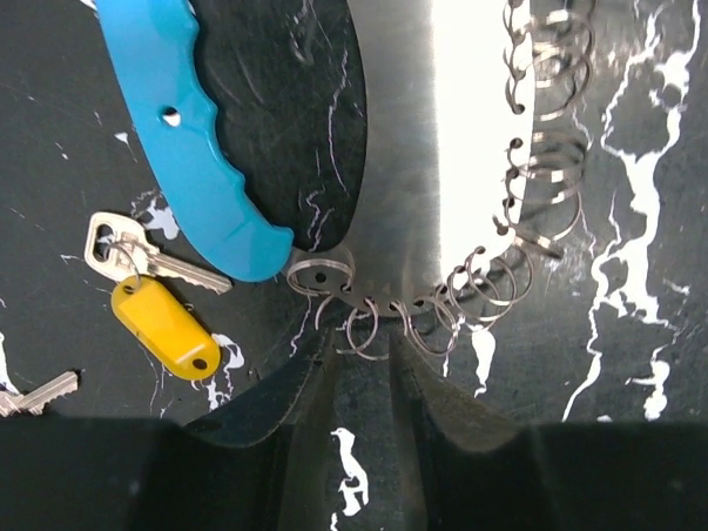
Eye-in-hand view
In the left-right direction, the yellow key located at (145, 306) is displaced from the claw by 3.2 inches left.
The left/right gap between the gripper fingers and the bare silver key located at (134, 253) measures 3.2 inches left.
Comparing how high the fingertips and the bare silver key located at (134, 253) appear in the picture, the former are lower.
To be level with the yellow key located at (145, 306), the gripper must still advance 0.8 inches.
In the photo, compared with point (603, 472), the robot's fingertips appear higher.
